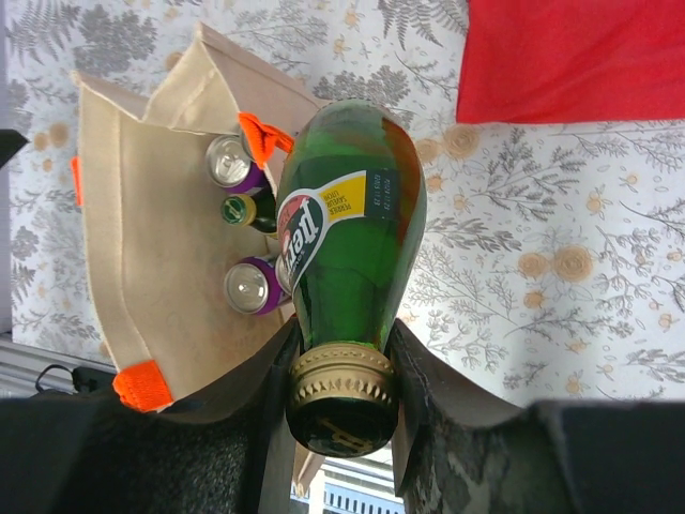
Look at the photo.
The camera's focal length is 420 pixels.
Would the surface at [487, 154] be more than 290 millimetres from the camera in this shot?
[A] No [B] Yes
[B] Yes
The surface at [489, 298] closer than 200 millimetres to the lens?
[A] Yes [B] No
[B] No
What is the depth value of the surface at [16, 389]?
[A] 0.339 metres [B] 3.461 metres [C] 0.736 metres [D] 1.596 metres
[C] 0.736 metres
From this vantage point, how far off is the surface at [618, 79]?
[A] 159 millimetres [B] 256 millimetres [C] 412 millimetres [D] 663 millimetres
[C] 412 millimetres
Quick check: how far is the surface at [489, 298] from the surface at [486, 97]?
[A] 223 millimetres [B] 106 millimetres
[A] 223 millimetres
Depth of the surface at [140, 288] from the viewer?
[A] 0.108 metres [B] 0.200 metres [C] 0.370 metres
[C] 0.370 metres
